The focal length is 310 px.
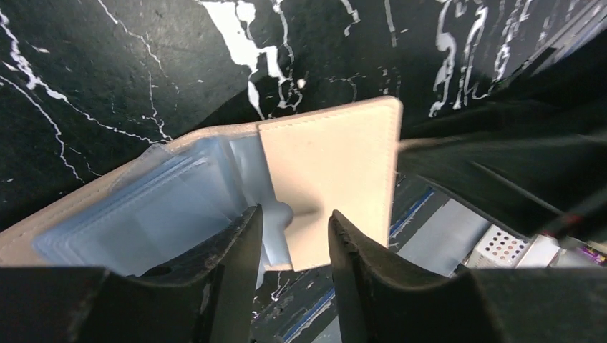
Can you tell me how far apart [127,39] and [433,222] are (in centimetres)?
39.9

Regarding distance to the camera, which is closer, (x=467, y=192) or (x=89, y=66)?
(x=89, y=66)

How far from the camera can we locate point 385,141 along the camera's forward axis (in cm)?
13.7

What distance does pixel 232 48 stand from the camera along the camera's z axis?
118 mm

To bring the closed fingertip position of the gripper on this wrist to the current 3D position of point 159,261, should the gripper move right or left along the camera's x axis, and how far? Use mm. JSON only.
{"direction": "left", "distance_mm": 55}

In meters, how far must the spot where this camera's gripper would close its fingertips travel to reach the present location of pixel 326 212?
0.02

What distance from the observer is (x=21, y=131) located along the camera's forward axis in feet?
0.29

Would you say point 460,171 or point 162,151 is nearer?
point 162,151

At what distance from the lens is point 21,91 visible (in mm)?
85

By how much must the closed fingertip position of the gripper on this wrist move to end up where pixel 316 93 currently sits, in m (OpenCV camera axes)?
(0.012, -0.059, 0.009)

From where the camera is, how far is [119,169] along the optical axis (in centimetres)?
11.1

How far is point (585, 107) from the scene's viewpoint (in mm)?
125

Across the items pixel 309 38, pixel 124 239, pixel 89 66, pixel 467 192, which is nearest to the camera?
pixel 89 66

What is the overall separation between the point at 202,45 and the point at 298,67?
0.05 meters

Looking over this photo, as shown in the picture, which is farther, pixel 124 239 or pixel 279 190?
pixel 279 190

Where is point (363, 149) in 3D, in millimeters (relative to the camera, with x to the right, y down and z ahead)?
(29, -11, 138)

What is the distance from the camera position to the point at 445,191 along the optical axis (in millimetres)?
167

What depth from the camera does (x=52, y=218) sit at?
101 mm

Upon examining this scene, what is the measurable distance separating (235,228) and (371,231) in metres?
0.09

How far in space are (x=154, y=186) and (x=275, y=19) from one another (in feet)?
0.27

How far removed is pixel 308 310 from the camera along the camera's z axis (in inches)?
11.16

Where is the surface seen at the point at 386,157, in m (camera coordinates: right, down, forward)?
(0.041, -0.008, 0.143)

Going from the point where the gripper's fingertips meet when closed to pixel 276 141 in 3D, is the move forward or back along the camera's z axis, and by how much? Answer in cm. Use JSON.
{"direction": "back", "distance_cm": 2.0}

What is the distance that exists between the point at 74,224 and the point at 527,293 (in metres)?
0.12

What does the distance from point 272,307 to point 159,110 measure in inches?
7.08

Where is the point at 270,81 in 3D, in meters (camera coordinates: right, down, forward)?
(-0.012, -0.041, 0.137)

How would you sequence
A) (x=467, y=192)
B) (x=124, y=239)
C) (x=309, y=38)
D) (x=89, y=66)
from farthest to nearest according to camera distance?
(x=467, y=192) > (x=309, y=38) > (x=124, y=239) > (x=89, y=66)
